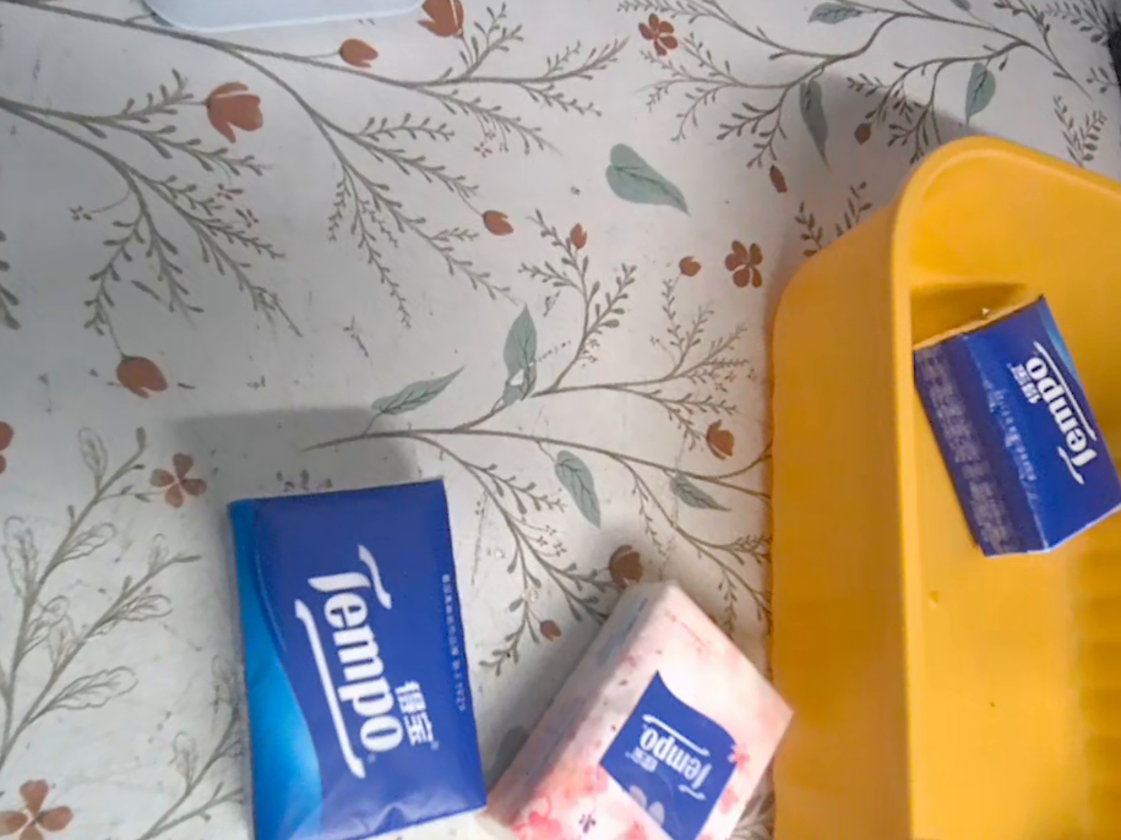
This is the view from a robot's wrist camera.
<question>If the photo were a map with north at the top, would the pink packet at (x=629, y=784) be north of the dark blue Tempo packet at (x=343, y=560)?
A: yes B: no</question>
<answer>B</answer>
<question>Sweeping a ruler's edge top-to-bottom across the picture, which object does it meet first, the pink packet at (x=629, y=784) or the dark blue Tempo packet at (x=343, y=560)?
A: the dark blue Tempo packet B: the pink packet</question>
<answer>A</answer>
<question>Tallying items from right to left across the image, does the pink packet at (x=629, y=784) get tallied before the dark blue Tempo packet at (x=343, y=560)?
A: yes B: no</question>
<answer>A</answer>
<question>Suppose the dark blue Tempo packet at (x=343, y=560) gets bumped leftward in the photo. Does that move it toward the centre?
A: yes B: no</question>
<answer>B</answer>
